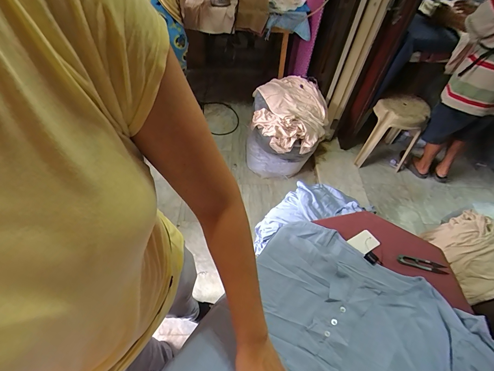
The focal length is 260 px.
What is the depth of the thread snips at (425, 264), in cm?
58.0
